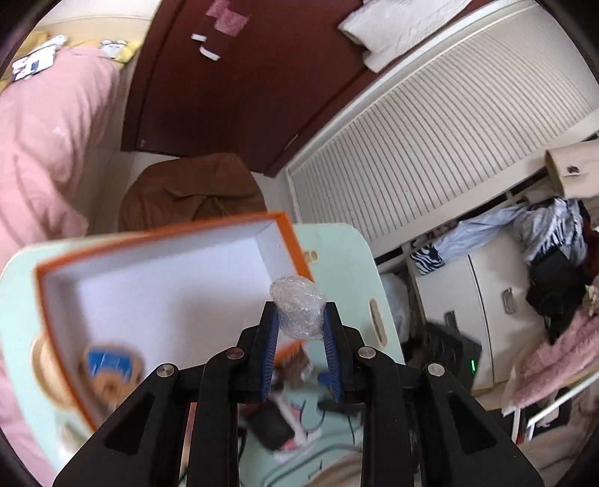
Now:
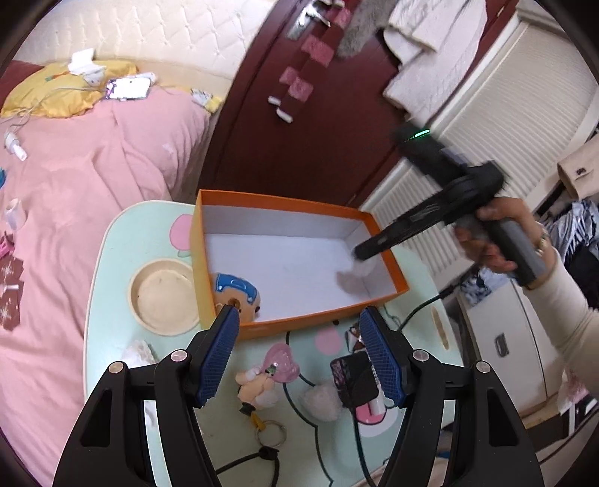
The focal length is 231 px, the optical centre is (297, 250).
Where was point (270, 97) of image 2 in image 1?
[194, 35]
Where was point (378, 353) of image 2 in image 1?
on the gripper
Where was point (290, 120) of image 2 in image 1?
[217, 58]
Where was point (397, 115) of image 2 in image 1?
[354, 51]
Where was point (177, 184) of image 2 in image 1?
[76, 170]
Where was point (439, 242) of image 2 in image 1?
[390, 198]
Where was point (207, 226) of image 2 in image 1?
[69, 285]
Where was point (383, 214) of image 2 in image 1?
[328, 157]
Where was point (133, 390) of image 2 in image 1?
on the gripper
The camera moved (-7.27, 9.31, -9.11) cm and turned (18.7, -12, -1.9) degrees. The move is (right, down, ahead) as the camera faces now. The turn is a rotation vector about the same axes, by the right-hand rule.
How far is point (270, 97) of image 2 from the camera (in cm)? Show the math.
In image 1: (194, 35)
Lens distortion: too large to triangulate
Estimated depth ≈ 70.2 cm
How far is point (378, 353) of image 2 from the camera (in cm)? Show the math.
In image 1: it moves with the camera, so can't triangulate
Estimated depth ≈ 8.5 cm
